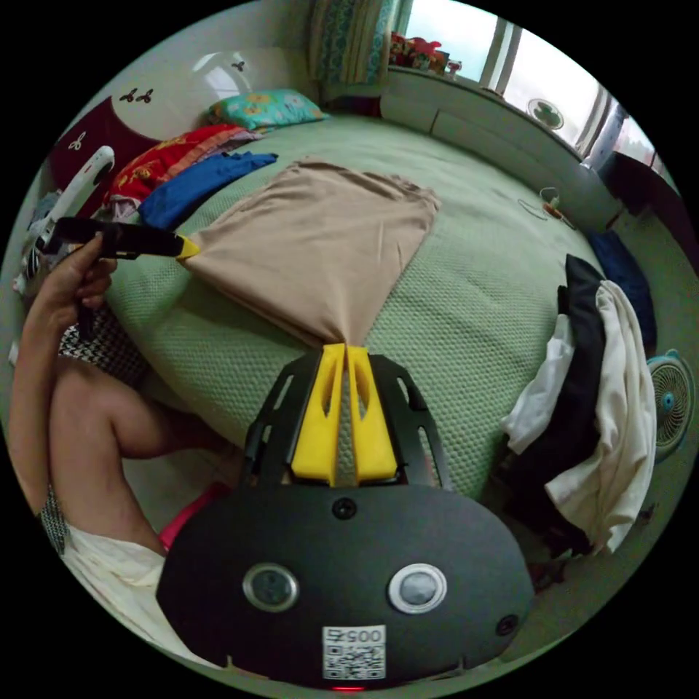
range to the spot at pixel <402, 242> = 26 centimeters.
further back: the spot at pixel <306, 237> or the spot at pixel <500, 255> = The spot at pixel <500, 255>.
greater camera distance (the spot at pixel <458, 358>, the spot at pixel <330, 204>) = The spot at pixel <330, 204>.
the spot at pixel <321, 247> distance from lens = 23 centimeters.
